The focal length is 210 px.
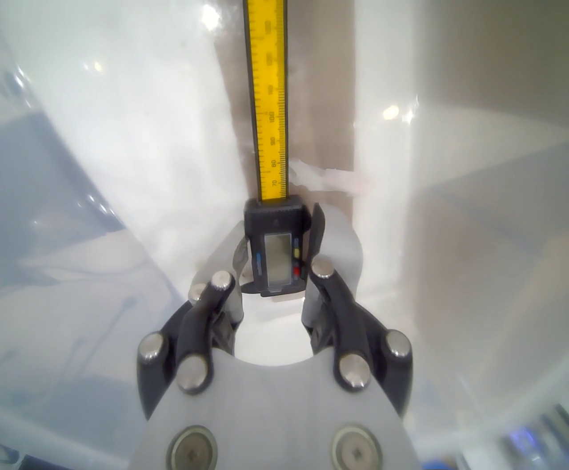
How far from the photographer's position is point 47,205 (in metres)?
0.114

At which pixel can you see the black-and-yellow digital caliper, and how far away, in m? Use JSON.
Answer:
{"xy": [266, 111], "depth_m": 0.089}

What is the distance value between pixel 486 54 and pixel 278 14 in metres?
0.099

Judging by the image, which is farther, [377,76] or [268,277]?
[268,277]

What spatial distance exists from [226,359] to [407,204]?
12.8 centimetres

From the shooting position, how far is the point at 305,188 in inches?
4.70

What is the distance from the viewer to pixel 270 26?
0.239 ft

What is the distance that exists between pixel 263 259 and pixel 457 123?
0.124 meters

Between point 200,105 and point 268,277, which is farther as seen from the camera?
point 268,277

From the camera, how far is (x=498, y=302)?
0.649 ft

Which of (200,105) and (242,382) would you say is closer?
(242,382)

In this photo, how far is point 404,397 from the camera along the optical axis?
0.056 m

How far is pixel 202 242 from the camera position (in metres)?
0.137

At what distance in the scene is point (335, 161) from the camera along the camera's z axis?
0.113 meters

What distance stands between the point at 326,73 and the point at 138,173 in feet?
0.342

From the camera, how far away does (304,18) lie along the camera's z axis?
0.080 metres

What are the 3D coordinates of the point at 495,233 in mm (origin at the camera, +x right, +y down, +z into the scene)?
(162, 4, 148)

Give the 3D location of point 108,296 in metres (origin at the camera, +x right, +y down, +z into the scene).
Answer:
(-0.127, 0.051, 0.156)
